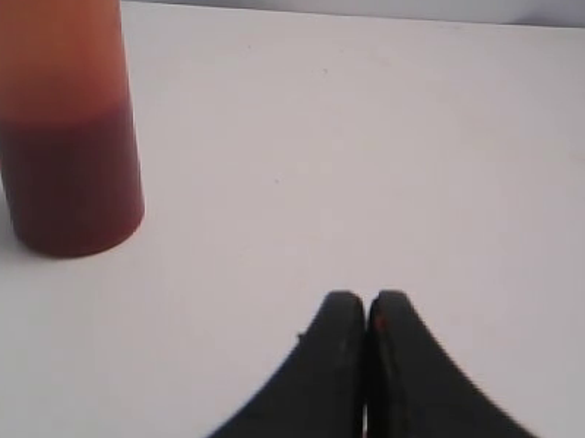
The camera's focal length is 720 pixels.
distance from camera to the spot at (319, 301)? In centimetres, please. Around 37.7 centimetres.
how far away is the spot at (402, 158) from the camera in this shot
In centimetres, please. Approximately 49.1 centimetres.
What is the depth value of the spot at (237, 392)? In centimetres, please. Roughly 33.0 centimetres.
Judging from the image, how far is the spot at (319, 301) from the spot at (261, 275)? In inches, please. ~1.5 inches
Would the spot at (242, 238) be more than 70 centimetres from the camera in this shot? Nope.
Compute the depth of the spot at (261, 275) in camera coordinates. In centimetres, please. About 39.3 centimetres from the camera.
